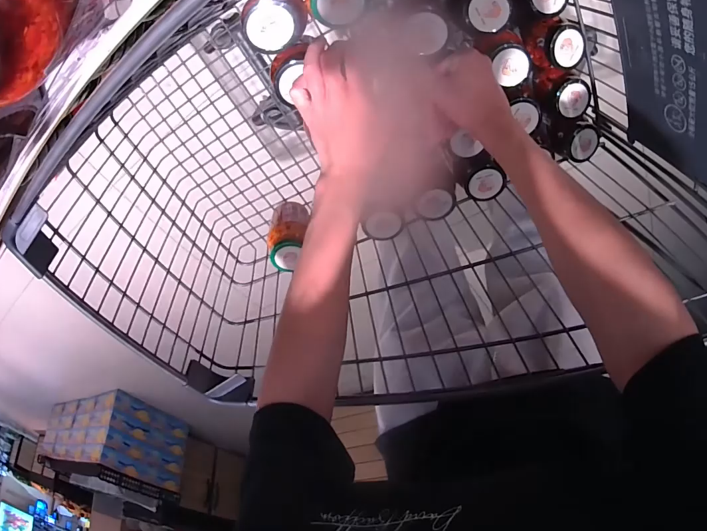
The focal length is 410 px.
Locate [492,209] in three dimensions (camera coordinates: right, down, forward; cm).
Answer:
(18.6, -7.3, 52.4)

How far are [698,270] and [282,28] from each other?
526 millimetres

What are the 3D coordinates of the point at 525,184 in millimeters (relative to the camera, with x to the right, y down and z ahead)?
(143, -65, 314)

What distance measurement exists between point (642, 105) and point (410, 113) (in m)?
0.30

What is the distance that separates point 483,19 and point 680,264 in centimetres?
36.0

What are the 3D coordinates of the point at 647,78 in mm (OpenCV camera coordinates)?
(299, -182, 305)

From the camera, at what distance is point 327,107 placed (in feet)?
1.25

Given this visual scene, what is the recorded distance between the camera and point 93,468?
2.55 metres

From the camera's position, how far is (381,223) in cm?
55.4

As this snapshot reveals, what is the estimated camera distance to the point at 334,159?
0.40 metres

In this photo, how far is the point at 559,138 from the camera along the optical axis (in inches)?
19.31

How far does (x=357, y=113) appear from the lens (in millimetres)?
387

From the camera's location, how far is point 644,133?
1.210 feet

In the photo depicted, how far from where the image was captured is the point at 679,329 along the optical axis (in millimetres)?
204

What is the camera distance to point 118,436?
2.71m
